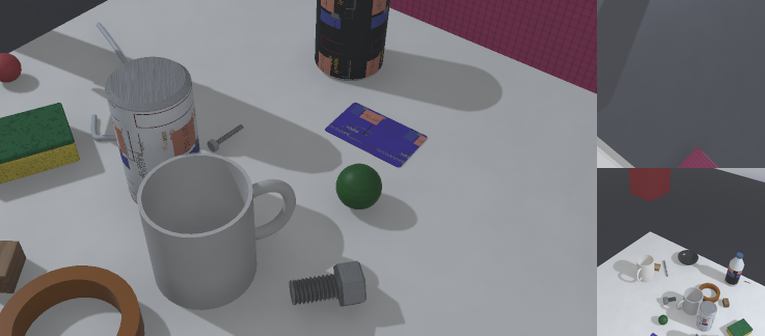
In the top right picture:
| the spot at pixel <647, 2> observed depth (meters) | 1.18 |
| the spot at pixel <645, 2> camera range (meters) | 1.18 |
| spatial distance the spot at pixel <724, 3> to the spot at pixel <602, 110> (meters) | 0.46 |
